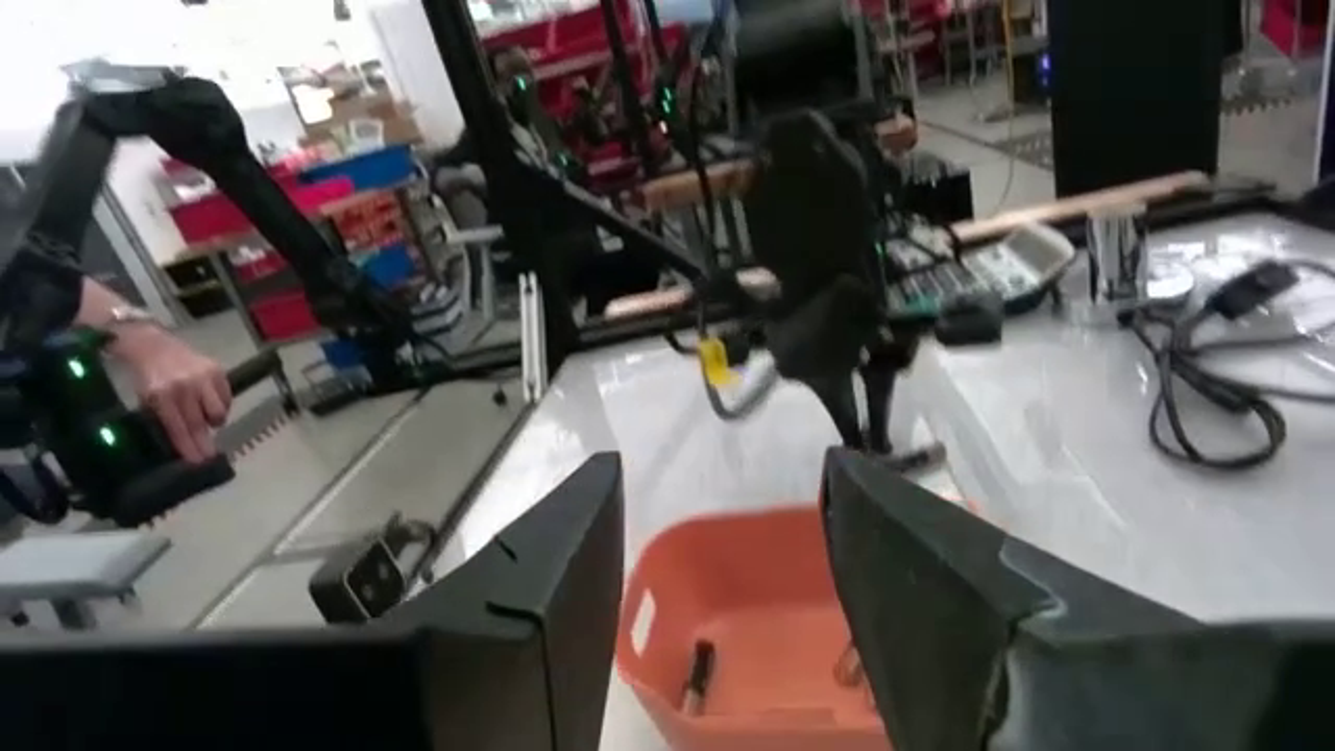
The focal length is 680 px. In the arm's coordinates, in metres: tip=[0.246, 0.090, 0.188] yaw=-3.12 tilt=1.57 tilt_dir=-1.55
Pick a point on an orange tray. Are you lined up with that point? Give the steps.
Orange tray: pixel (699, 668)
Where the gripper would land, going straight down: below the image
Gap right in the image ≈ -0.042 m
Gap up in the image ≈ 0.146 m
Image right, in the arm's axes = (cos(yaw), sin(yaw)) = (cos(-3.12), sin(-3.12)) = (-1.000, -0.022)
Image up, in the arm's axes = (-sin(yaw), cos(yaw)) = (0.022, -1.000)
Move = gap right × image right + gap up × image up = -0.042 × (-1.000, -0.022) + 0.146 × (0.022, -1.000) = (0.045, -0.145) m
New position = tip + move = (0.246, 0.090) + (0.045, -0.145) = (0.291, -0.055) m
Distance to move = √(0.045² + (-0.145)²) = 0.152 m
Lined up (within 0.02 m)? 0.152 ≥ 0.02, so no
